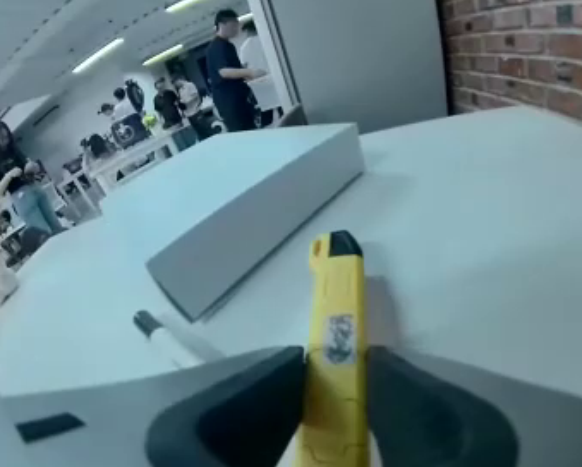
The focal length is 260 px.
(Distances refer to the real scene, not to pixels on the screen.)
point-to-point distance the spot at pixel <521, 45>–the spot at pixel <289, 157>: 669 mm
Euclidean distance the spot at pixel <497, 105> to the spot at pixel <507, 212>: 675 mm
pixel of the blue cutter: no blue cutter in view
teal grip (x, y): not visible
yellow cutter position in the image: <337, 289>
